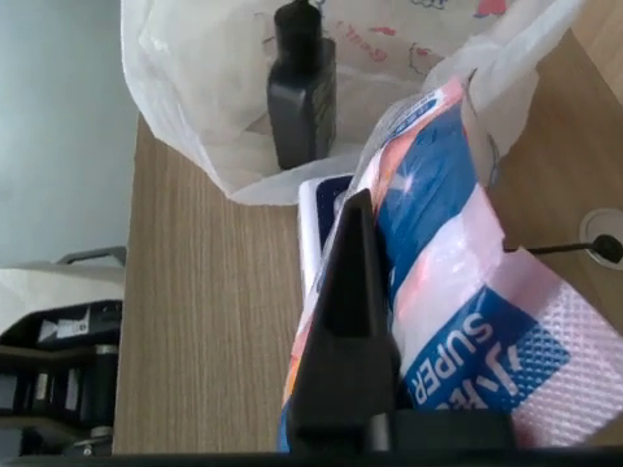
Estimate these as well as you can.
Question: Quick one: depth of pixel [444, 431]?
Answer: 5.9 centimetres

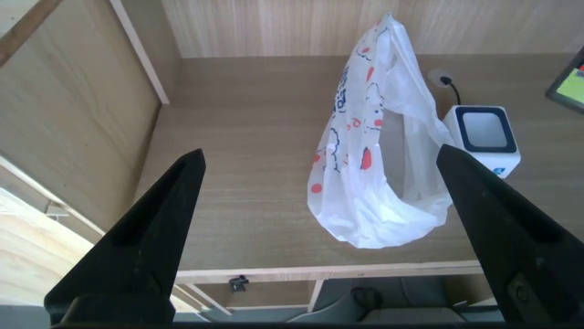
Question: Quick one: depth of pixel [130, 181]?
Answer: 51.9 centimetres

